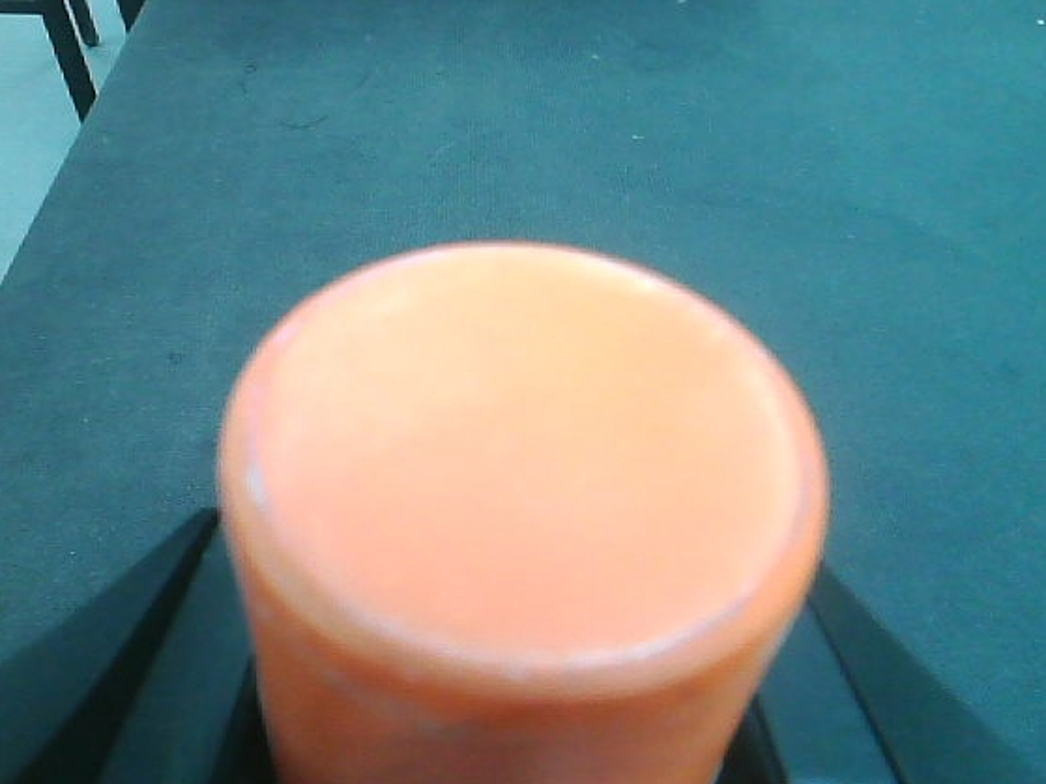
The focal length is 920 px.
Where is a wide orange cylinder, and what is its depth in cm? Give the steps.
Pixel: (524, 455)
Edges: (223, 516), (828, 516)
Size in pixels = 828 − 223 = 605 px
Real size ≈ 4.9 cm
Distance = focal length × real size ÷ size in pixels = 920 × 4.9 ÷ 605 = 7.5 cm
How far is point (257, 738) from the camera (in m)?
0.087
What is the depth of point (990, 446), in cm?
48.1
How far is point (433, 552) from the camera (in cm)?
7.1
